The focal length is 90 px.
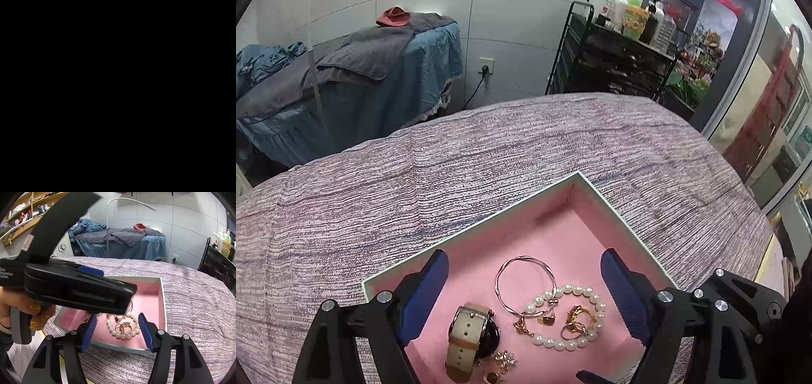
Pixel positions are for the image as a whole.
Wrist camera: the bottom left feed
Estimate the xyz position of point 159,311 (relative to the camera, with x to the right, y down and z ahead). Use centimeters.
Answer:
(8.4, 4.0, 16.5)

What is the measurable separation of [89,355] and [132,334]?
9.1 cm

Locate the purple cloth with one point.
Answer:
(199, 310)

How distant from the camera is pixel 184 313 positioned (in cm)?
15.1

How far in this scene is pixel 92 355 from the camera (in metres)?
0.129

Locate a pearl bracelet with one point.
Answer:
[122, 333]

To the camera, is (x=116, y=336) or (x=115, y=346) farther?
(x=116, y=336)

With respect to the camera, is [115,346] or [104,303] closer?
[104,303]

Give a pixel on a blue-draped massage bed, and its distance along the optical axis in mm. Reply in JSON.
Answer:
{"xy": [125, 240], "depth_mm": 674}

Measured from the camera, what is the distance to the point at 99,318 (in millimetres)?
188

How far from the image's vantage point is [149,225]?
100.8 centimetres

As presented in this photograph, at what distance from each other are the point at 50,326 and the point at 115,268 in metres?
0.288

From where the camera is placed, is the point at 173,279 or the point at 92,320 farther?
the point at 173,279

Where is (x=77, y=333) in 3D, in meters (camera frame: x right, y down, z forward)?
(-0.038, 0.039, 0.072)

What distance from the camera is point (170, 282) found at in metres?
0.225

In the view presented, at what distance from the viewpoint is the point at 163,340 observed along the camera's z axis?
6.2 centimetres

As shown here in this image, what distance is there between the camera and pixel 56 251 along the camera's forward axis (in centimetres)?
104.6

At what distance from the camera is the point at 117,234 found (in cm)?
70.3

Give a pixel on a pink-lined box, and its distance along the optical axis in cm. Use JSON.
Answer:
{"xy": [160, 286], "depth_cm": 16.9}

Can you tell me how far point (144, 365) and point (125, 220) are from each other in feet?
5.883

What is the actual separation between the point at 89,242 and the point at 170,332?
1.334 meters
